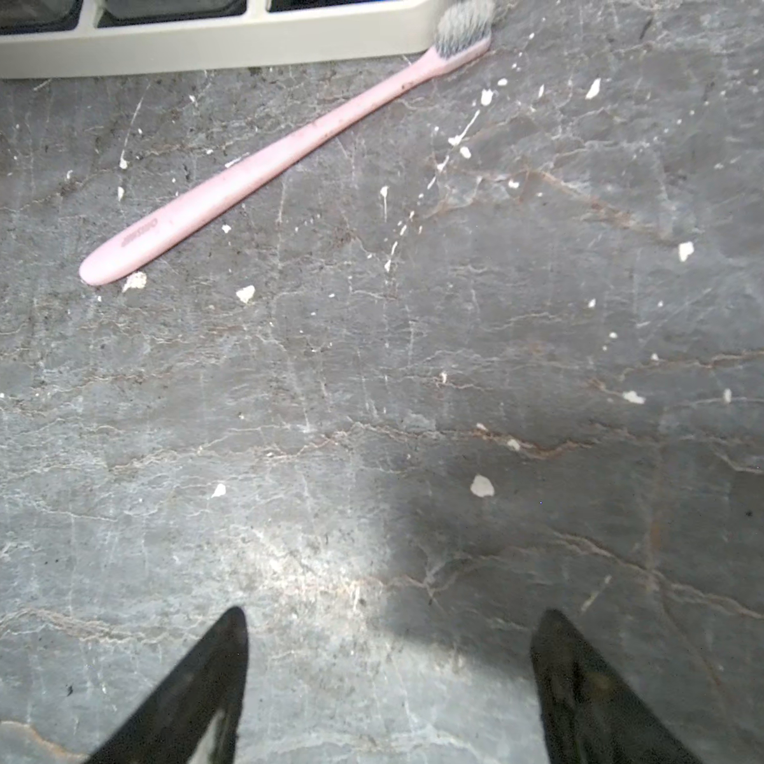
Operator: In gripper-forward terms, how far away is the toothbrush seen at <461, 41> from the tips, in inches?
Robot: 4.8 in.
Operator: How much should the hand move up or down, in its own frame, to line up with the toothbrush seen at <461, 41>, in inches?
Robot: Up 4.8 in.
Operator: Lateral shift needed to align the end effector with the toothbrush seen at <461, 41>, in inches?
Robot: Right 0.8 in.
